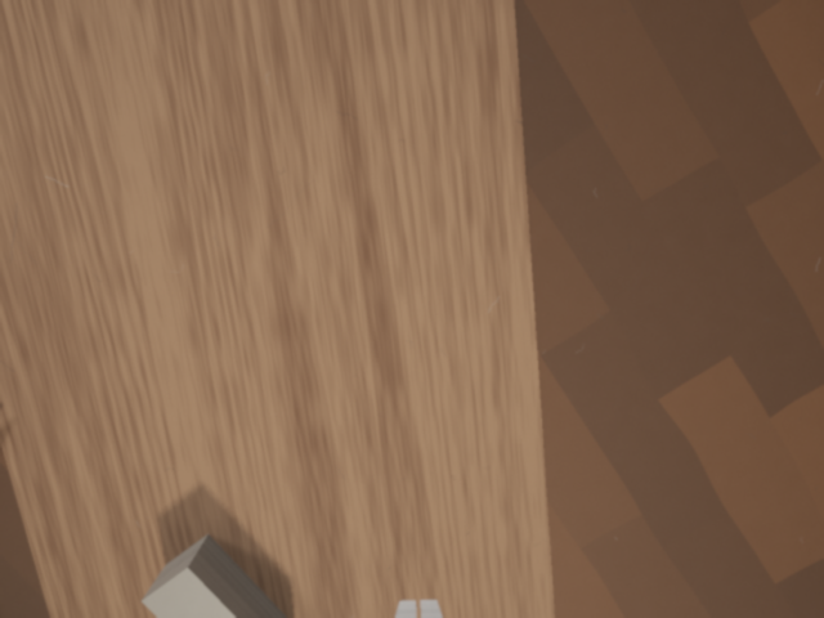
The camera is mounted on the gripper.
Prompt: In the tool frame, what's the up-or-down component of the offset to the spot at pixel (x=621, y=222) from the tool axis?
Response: 6.8 centimeters up.

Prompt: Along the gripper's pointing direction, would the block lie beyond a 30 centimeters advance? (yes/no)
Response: No

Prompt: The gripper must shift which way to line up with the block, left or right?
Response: left

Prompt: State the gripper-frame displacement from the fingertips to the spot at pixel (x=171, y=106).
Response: 9.9 centimeters left, 11.5 centimeters up and 15.3 centimeters forward from the fingertips.

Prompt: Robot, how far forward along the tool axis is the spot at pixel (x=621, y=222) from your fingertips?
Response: The spot at pixel (x=621, y=222): 14.7 centimeters.

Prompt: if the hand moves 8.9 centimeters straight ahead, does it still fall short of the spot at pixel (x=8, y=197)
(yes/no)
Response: Yes

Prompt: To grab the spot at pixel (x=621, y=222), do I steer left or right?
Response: For the spot at pixel (x=621, y=222), it's right.

